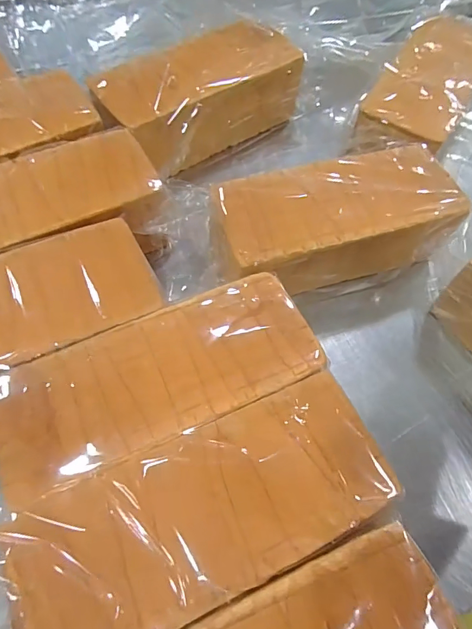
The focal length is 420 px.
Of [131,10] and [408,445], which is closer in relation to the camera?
[408,445]

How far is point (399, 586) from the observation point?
0.360 m

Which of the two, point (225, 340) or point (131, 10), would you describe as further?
point (131, 10)

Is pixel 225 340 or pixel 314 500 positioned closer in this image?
pixel 314 500

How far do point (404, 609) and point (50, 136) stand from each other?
0.679m

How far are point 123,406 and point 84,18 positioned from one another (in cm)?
82.3

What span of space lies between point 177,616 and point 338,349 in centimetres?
38.6

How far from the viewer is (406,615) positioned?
13.78 inches

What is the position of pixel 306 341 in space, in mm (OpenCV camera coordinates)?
(78, 30, 466)

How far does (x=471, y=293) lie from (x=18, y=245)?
0.579 metres

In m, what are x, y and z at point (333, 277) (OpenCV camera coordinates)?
(0.140, -0.053, 0.602)

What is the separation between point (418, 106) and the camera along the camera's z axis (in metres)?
0.681

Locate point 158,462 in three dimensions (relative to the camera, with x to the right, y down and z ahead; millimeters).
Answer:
(-72, 138, 390)

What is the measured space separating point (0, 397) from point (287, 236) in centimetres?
36.8

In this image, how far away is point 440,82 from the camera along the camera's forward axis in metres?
0.683

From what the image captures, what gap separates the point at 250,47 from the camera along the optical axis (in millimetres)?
722

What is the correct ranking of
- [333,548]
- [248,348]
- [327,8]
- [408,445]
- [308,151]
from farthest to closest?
[327,8]
[308,151]
[408,445]
[248,348]
[333,548]

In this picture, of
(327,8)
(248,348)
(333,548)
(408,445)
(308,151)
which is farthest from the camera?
(327,8)

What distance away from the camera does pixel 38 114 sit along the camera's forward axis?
584mm

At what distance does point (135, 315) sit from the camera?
0.476 metres

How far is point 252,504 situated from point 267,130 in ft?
2.225

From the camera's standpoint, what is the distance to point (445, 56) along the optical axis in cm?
72.1

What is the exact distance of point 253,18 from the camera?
73.8cm
